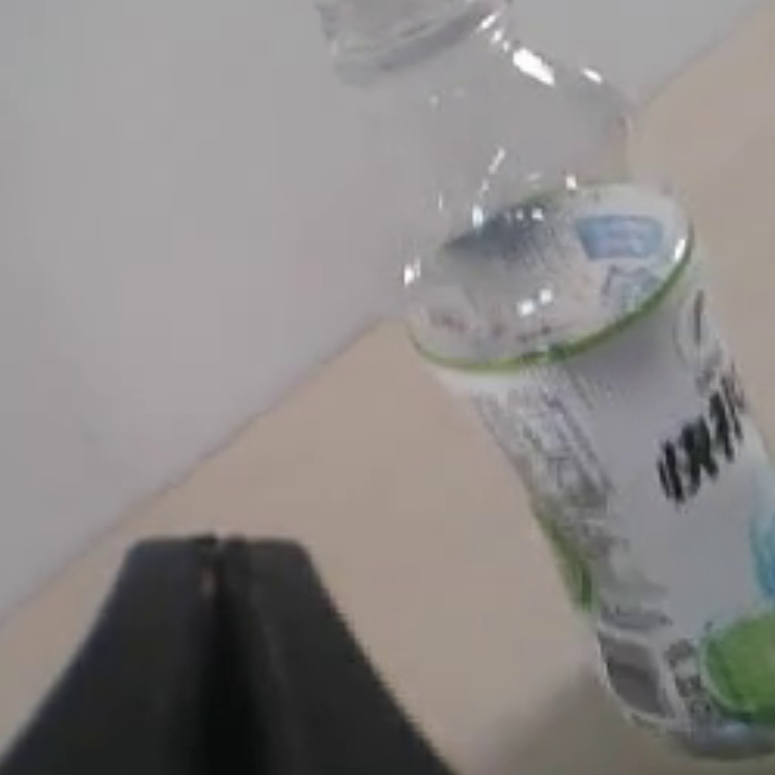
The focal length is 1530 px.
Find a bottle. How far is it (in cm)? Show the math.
Pixel: (555, 306)
Opposite edges: (464, 398), (705, 288)
Apparent size = sqrt((705 - 464)^2 + (398 - 288)^2) = 265 px
True size: about 5.7 cm
Depth = focal length * true size / apparent size = 1530 * 5.7 / 265 = 32.9 cm
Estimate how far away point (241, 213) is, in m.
0.602
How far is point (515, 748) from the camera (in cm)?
42.3
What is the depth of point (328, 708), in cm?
8.9
